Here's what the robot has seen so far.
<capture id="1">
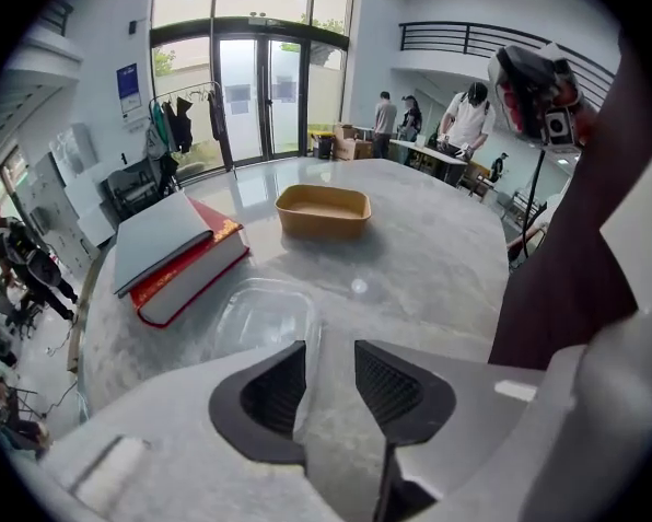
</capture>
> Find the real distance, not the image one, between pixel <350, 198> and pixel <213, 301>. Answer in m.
About 0.31m apart.
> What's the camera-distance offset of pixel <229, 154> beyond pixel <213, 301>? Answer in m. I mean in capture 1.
Around 2.16m, I think.
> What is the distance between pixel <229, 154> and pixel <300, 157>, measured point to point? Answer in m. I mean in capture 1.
Straight line: 1.48m.
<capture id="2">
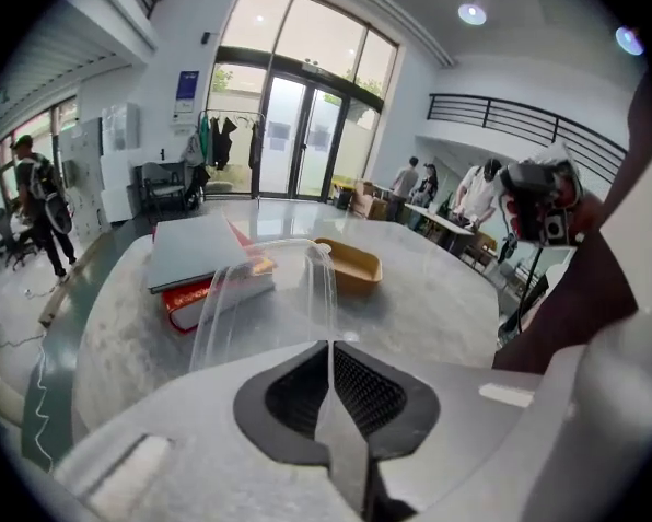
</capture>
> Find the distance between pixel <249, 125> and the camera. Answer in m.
The camera is 2.18m from pixel <249, 125>.
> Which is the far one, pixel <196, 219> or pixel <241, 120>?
Probably pixel <241, 120>.
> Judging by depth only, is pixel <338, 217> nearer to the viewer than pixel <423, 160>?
Yes.
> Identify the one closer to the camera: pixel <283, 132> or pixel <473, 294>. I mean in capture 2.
It looks like pixel <473, 294> is nearer.
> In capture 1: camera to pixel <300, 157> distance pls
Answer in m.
About 3.21m.
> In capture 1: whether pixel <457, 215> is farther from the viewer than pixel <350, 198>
Yes.
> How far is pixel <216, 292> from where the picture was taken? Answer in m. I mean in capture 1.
0.20m or so.
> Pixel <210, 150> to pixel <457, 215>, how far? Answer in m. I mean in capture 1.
roughly 3.40m
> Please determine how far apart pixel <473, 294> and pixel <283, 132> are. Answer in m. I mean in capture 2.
Estimated: 3.49m.
